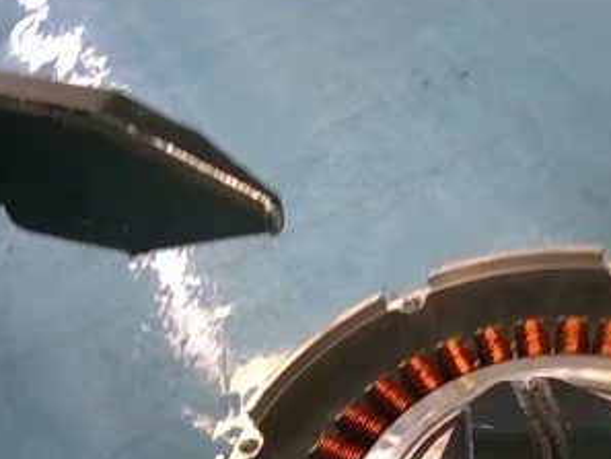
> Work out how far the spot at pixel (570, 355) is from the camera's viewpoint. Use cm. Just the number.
11.5
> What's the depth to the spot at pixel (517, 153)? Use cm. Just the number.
20.7
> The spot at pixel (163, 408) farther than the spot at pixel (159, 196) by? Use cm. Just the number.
3.5
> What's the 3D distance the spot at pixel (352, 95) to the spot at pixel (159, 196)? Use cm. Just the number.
12.3
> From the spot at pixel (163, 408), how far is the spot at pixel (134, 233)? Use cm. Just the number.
4.6
